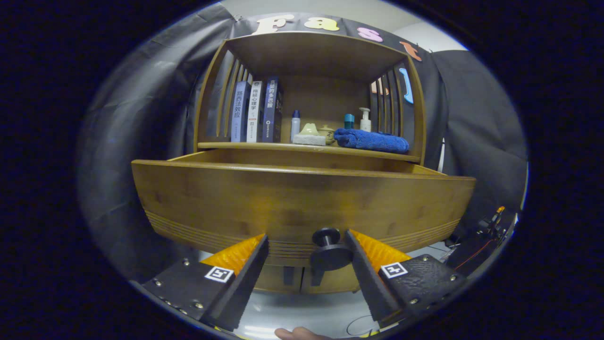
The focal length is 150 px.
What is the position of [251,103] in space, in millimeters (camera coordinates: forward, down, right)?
(433, -272, -174)

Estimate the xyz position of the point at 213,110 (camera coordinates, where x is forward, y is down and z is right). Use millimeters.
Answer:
(596, -367, -451)

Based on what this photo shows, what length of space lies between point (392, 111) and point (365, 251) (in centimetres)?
51.7

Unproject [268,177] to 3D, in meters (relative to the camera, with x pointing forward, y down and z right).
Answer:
(0.128, 0.002, -0.031)

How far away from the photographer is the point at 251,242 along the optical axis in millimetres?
120

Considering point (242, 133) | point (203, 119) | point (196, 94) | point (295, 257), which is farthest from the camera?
point (196, 94)

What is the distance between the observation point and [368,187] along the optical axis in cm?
13.4

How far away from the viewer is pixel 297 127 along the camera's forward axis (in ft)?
1.748

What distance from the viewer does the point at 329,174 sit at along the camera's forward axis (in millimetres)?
129

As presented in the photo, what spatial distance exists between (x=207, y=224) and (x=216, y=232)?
0.015 metres

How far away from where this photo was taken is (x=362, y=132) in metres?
0.348

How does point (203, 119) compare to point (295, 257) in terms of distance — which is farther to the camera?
point (203, 119)

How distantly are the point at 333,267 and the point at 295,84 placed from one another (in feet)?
2.359

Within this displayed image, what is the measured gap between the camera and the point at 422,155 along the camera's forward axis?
29.9 cm

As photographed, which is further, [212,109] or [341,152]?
[212,109]

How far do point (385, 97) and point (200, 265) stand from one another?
26.61 inches

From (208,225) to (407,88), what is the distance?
1.074 meters

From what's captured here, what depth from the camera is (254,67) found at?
450 mm

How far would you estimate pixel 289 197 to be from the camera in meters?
0.134

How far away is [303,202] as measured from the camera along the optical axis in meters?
0.136

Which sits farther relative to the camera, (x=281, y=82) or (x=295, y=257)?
(x=281, y=82)

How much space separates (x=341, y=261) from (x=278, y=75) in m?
0.765

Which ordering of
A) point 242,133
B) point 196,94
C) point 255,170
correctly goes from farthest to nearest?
point 196,94 → point 242,133 → point 255,170
